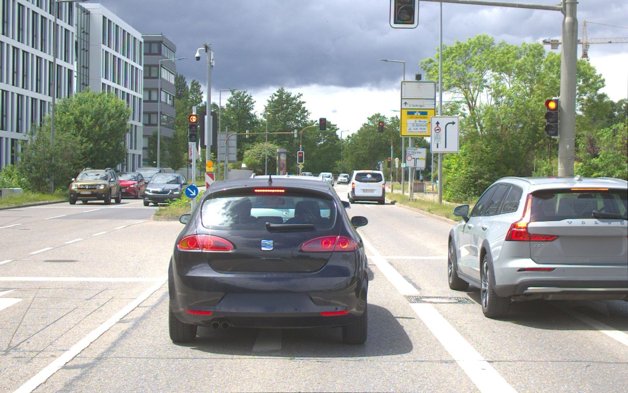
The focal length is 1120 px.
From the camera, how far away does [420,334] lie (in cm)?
1077

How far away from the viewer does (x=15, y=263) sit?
18.1 m

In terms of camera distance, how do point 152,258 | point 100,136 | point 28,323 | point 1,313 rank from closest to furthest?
1. point 28,323
2. point 1,313
3. point 152,258
4. point 100,136

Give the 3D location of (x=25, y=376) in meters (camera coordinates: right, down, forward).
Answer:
(-2.12, 1.35, 8.30)

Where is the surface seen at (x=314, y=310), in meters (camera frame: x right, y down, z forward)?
(0.02, 0.95, 9.10)

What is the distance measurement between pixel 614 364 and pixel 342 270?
2317 millimetres

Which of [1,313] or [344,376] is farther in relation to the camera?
[1,313]

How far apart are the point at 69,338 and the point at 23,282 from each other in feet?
17.2

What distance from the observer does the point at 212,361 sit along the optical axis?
8981mm

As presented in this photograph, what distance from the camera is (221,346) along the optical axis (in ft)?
31.8

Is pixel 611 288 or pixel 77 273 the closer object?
pixel 611 288

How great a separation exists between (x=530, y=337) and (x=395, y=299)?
124 inches

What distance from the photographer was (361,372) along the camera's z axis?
876 cm

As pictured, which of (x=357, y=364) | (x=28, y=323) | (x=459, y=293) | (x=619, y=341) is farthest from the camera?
(x=459, y=293)

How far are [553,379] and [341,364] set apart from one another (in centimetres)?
170

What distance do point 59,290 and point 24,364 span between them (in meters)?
5.47

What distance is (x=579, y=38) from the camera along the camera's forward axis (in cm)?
2543

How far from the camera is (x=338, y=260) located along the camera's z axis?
9.20 m

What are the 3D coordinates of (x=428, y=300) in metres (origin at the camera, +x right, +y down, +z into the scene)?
(1.43, 1.31, 13.73)

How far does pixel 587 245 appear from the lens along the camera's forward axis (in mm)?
10805

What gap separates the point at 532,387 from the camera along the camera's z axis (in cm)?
807

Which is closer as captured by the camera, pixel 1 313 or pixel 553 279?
pixel 553 279

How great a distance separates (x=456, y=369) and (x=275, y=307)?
1523 mm
